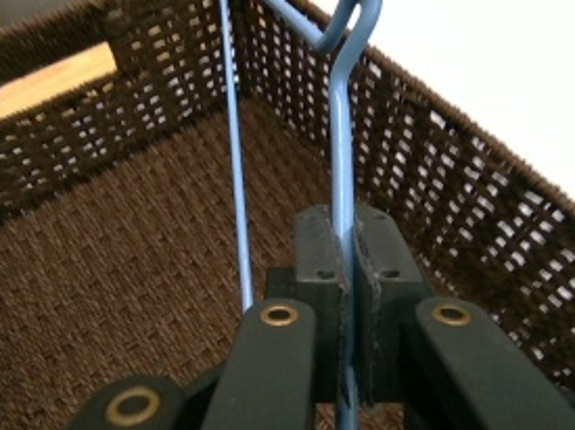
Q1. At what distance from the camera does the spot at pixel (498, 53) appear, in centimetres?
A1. 40.7 centimetres.

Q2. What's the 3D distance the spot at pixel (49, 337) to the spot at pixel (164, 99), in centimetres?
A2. 17.7 centimetres.

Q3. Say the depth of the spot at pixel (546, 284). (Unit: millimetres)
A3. 205 millimetres.

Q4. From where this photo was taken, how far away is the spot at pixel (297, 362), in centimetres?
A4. 6.2 centimetres.

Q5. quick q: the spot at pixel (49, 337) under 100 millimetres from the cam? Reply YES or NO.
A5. NO.

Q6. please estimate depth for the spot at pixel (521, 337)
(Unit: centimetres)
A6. 23.9 centimetres.

